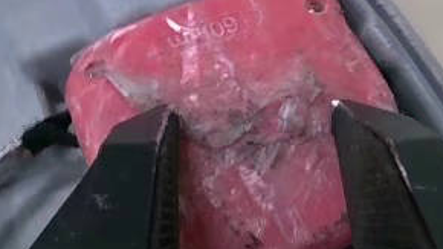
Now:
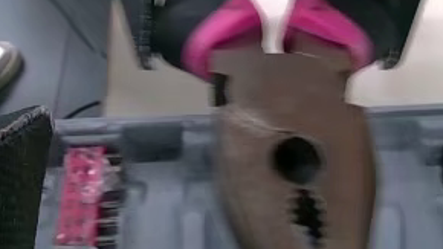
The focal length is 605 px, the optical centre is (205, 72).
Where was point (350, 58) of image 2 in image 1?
moved
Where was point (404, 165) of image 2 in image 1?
out of view
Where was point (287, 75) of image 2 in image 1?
moved
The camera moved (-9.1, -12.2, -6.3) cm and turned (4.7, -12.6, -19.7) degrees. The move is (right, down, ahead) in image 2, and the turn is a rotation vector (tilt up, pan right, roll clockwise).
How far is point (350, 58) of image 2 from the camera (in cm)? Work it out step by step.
In image 1: it moved, so can't triangulate
Depth by eye ≈ 12.5 cm
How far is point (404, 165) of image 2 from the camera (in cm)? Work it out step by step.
In image 1: out of view, so can't triangulate
Depth by eye ≈ 26.0 cm
